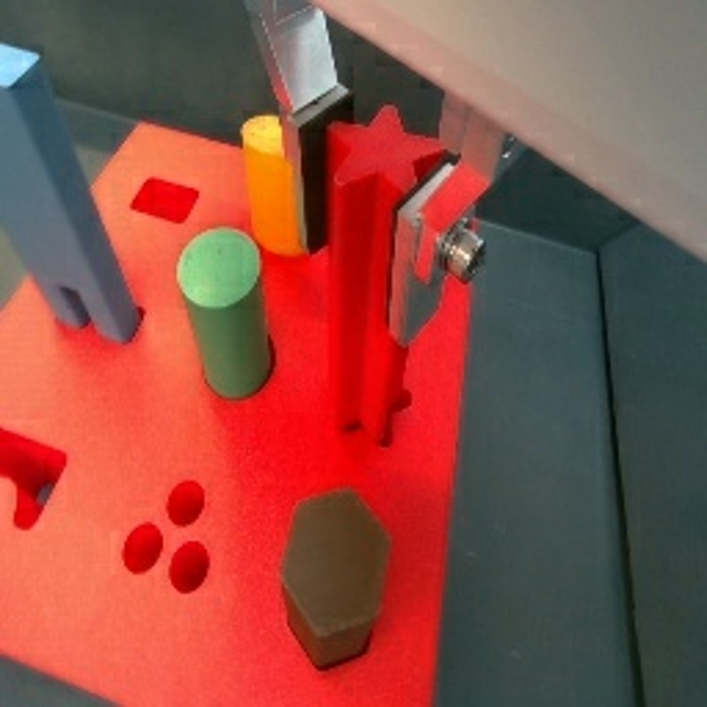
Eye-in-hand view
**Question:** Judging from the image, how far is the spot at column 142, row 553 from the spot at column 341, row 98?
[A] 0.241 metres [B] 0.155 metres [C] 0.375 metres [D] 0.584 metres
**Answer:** B

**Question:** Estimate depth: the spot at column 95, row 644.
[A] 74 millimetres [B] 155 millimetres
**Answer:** B

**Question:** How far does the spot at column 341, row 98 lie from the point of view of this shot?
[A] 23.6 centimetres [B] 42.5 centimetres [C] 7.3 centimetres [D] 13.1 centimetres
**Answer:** D

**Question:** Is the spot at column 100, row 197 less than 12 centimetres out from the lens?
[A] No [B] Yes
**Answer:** A

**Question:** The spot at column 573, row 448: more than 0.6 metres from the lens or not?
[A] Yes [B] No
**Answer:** B

